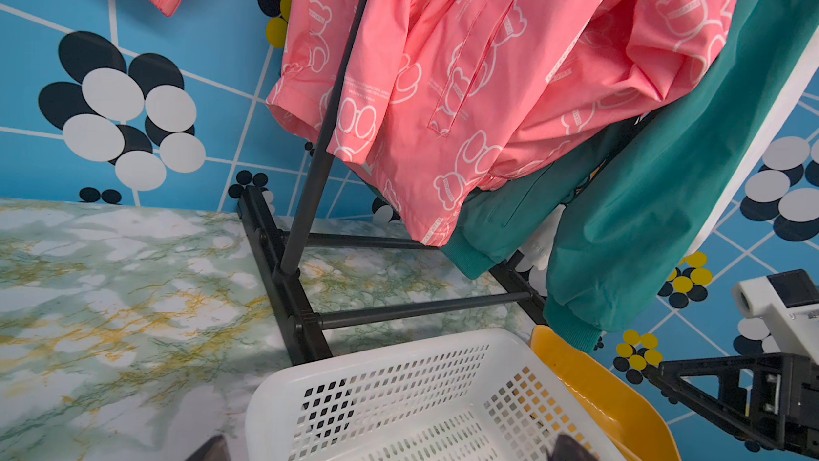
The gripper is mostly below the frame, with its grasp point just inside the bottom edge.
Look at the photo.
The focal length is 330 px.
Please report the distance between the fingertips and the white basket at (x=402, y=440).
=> approx 305 millimeters
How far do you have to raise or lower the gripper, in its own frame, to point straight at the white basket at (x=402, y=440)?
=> 242 millimeters down
